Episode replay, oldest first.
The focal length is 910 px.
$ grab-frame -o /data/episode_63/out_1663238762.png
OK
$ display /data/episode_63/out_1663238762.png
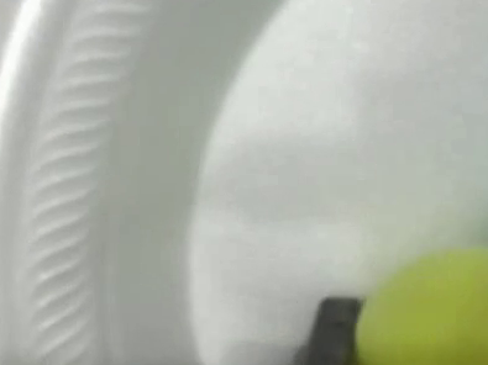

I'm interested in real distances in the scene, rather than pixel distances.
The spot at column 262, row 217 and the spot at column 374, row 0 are 4.3 cm apart.
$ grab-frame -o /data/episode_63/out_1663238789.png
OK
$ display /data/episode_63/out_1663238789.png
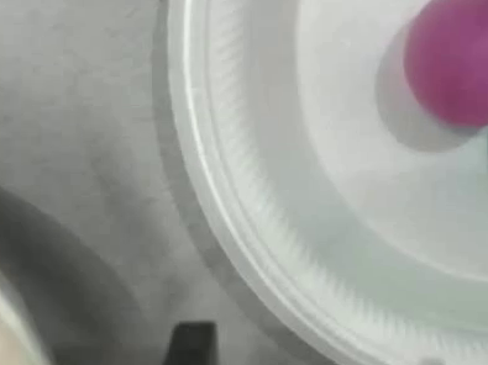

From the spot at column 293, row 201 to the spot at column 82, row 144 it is 6.6 cm.
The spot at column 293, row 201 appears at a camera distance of 27.5 cm.
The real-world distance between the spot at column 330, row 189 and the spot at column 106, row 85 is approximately 7.5 cm.
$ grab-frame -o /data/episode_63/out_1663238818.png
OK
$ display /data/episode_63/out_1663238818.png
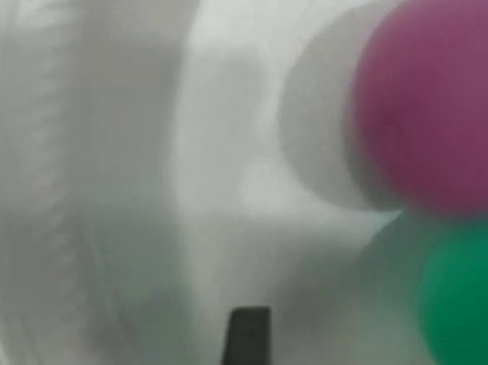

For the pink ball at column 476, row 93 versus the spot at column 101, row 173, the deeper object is the spot at column 101, row 173.
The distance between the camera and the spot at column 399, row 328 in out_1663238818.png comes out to 18.4 cm.
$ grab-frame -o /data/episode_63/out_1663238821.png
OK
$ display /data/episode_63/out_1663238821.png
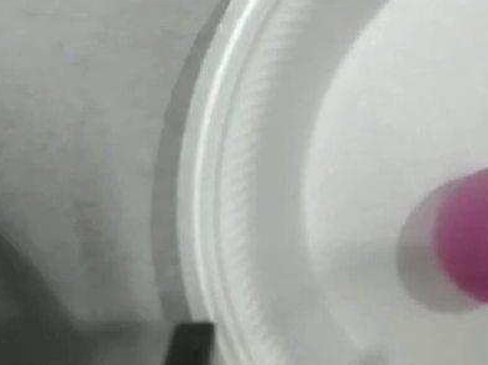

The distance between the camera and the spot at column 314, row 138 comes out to 26.4 cm.
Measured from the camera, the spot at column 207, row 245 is 25.0 cm away.
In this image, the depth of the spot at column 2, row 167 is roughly 26.4 cm.
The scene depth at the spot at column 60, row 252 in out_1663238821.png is 27.0 cm.
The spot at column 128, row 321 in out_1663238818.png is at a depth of 17.4 cm.
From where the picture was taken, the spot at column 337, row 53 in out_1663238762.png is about 16.1 cm away.
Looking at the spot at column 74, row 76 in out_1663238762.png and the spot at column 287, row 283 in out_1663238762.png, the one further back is the spot at column 287, row 283 in out_1663238762.png.
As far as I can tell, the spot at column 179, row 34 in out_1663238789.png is 25.0 cm from the camera.
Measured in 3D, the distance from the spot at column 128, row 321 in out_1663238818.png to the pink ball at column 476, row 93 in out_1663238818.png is 7.9 cm.
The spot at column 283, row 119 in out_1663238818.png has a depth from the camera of 17.2 cm.
